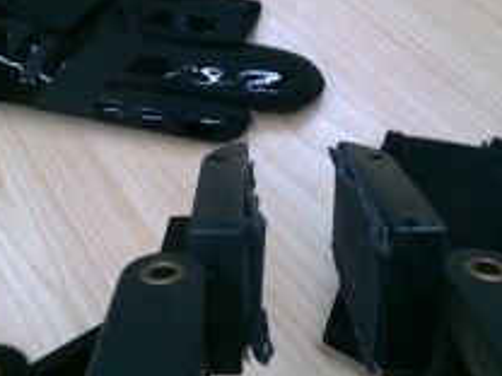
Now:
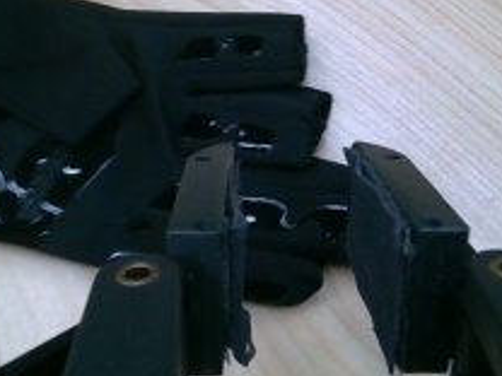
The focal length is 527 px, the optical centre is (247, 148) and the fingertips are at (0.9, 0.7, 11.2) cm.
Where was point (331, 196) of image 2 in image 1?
[257, 65]
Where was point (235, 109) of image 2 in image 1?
[187, 8]
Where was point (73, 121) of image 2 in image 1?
[62, 17]
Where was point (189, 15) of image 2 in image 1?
out of view
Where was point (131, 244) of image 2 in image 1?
[109, 98]
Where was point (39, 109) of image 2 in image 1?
[35, 9]
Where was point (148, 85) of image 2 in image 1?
out of view
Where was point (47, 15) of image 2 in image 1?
out of view
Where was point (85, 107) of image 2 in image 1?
[72, 6]
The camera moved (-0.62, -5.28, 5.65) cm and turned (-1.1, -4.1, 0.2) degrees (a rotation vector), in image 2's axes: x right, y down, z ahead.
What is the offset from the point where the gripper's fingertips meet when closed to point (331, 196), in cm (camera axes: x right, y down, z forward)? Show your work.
Match in image 1: (257, 65)
Lens distortion: small
Without the rotation = (257, 65) rotated by (1.1, 4.1, -0.2) degrees = (295, 54)
Shift in y = 54 - 196 = -142 px
Pixels from centre = 54 - 148 = -94 px
Depth = (focal length · move down - pixels from centre · move ahead) / shift = (527 · (-5.28) - (-94) · 5.65) / (-142) = (-2782.56 - (-531.1)) / (-142) = -2251.46 / (-142) = 15.9 cm
Right of the camera = (x - centre x) · depth / focal length = (331 - 247) · 15.9 / 527 = 2.5 cm
Down from the camera = (y - centre y) · depth / focal length = (196 - 148) · 15.9 / 527 = 1.4 cm
Offset = (right, down, depth) - fingertips = (2.5, 1.4, 15.9) - (0.9, 0.7, 11.2) = (1.6, 0.7, 4.7) cm
Between the fingers? no
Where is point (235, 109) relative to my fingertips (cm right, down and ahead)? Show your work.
Match in image 1: (187, 8)
Lens distortion: small
Without the rotation = (187, 8) rotated by (1.1, 4.1, -0.2) degrees = (224, -2)
Shift in y = -2 - 109 = -111 px
Pixels from centre = -2 - 148 = -150 px
Depth = (focal length · move down - pixels from centre · move ahead) / shift = (527 · (-5.28) - (-150) · 5.65) / (-111) = (-2782.56 - (-847.5)) / (-111) = -1935.06 / (-111) = 17.4 cm
Right of the camera = (x - centre x) · depth / focal length = (235 - 247) · 17.4 / 527 = -0.4 cm
Down from the camera = (y - centre y) · depth / focal length = (109 - 148) · 17.4 / 527 = -1.3 cm
Offset = (right, down, depth) - fingertips = (-0.4, -1.3, 17.4) - (0.9, 0.7, 11.2) = (-1.3, -2.0, 6.2) cm
Between the fingers? no
